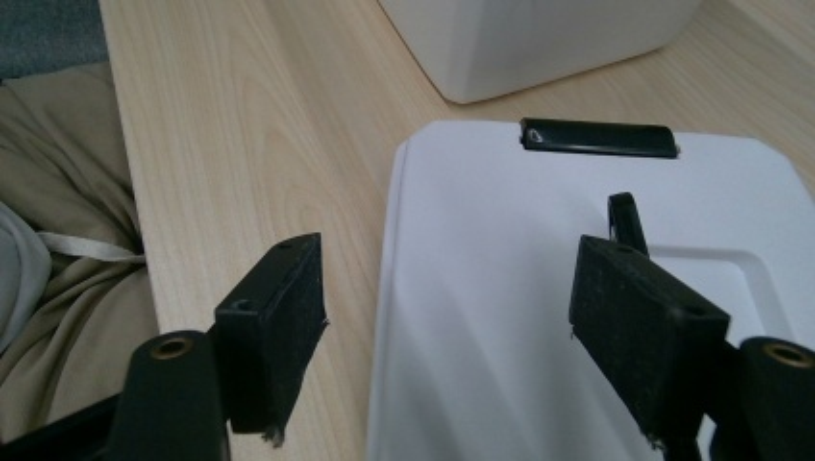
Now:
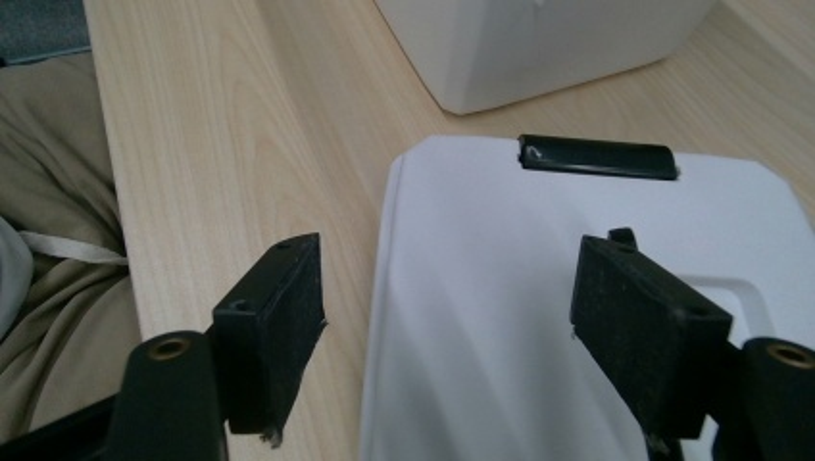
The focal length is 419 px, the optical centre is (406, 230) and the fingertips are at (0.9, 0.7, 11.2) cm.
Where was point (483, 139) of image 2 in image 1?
[485, 123]
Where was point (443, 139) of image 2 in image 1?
[445, 124]
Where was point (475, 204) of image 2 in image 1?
[478, 185]
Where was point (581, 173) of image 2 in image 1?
[583, 153]
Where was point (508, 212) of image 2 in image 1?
[511, 192]
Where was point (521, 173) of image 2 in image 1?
[523, 155]
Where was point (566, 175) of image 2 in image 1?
[567, 156]
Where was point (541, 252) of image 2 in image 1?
[542, 238]
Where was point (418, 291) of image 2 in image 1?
[421, 285]
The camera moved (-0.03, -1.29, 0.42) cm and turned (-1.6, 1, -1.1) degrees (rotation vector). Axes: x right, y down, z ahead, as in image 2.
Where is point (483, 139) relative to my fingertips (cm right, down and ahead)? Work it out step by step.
Same point in image 1: (485, 123)
Lens distortion: small
Without the rotation = (485, 123) rotated by (1.6, -1, 1.1) degrees = (480, 112)
Disparity in y = 112 - 139 = -27 px
Pixels from centre = 112 - 230 = -118 px
Depth = (focal length * move down - pixels from centre * move ahead) / disparity = (419 * (-1.29) - (-118) * 0.42) / (-27) = (-540.51 - (-49.56)) / (-27) = -490.95 / (-27) = 18.2 cm
Right of the camera = (x - centre x) * depth / focal length = (483 - 406) * 18.2 / 419 = 3.3 cm
Down from the camera = (y - centre y) * depth / focal length = (139 - 230) * 18.2 / 419 = -4.0 cm
Offset = (right, down, depth) - fingertips = (3.3, -4.0, 18.2) - (0.9, 0.7, 11.2) = (2.4, -4.7, 7.0) cm
Between the fingers? no
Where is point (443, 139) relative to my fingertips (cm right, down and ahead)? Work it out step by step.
Same point in image 1: (445, 124)
Lens distortion: small
Without the rotation = (445, 124) rotated by (1.6, -1, 1.1) degrees = (440, 112)
Disparity in y = 112 - 139 = -27 px
Pixels from centre = 112 - 230 = -118 px
Depth = (focal length * move down - pixels from centre * move ahead) / disparity = (419 * (-1.29) - (-118) * 0.42) / (-27) = (-540.51 - (-49.56)) / (-27) = -490.95 / (-27) = 18.2 cm
Right of the camera = (x - centre x) * depth / focal length = (443 - 406) * 18.2 / 419 = 1.6 cm
Down from the camera = (y - centre y) * depth / focal length = (139 - 230) * 18.2 / 419 = -4.0 cm
Offset = (right, down, depth) - fingertips = (1.6, -4.0, 18.2) - (0.9, 0.7, 11.2) = (0.7, -4.7, 7.0) cm
Between the fingers? no
